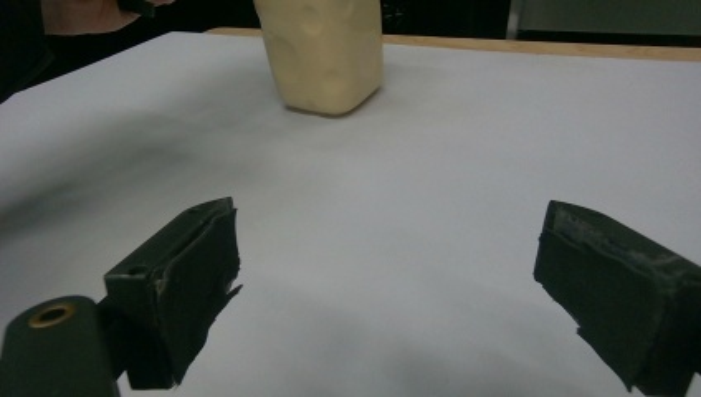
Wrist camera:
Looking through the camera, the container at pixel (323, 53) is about 274 mm away.
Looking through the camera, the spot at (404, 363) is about 149 mm away.
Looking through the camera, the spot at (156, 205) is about 251 mm away.
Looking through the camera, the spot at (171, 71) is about 465 mm away.
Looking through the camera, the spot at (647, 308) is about 63 mm away.
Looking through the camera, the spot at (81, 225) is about 244 mm away.
